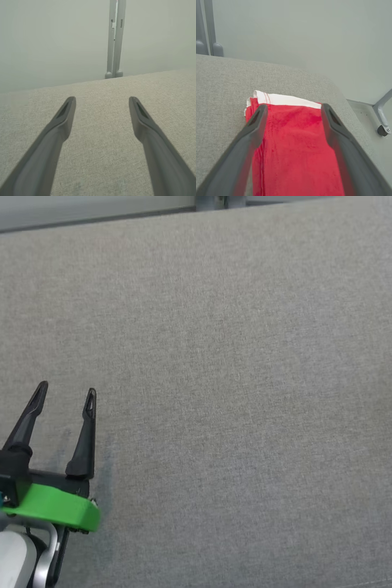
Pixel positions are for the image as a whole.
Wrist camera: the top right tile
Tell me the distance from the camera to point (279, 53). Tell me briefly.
Roughly 63.4 cm.
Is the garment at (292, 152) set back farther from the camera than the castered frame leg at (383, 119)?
Nope
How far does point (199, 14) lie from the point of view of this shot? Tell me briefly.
47.0 cm, roughly.
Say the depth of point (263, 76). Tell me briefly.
About 30.0 cm.
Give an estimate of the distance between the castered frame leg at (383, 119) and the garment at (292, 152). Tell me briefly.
About 91.1 cm, straight-line.
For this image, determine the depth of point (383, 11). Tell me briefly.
Somewhere near 53.8 cm.
